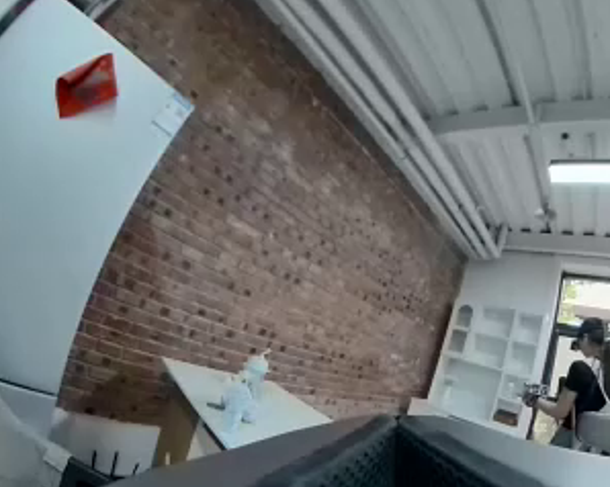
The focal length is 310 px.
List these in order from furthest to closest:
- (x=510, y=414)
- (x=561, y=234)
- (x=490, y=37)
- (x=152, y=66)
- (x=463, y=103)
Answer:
(x=561, y=234) > (x=510, y=414) > (x=463, y=103) > (x=490, y=37) > (x=152, y=66)

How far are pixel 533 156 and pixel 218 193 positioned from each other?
7.743 ft

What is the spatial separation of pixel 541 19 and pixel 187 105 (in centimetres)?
180.6

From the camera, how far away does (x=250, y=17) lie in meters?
1.581

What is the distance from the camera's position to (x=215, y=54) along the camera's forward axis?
1498mm

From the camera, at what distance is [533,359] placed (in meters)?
2.265

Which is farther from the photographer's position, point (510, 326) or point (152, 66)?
point (510, 326)

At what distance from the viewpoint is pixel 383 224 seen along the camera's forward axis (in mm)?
2398

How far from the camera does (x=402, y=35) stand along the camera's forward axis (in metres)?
1.759

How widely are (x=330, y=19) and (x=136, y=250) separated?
1.637m

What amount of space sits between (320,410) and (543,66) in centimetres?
277.3

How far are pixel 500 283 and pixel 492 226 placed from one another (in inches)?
27.75

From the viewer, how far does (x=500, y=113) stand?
1.793 metres

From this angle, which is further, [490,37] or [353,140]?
[353,140]

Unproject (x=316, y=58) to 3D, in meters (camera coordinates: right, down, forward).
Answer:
(0.025, -1.169, 1.838)

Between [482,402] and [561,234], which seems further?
[561,234]

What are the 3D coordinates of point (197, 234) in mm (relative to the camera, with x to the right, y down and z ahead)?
(-521, -47, 1533)

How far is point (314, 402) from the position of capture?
2026 millimetres

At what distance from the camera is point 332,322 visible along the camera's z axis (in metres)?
2.115

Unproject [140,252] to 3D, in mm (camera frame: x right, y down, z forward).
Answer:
(-737, 34, 1378)

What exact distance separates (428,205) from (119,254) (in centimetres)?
252.3

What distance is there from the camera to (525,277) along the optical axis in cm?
286.1

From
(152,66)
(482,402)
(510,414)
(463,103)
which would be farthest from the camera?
(482,402)
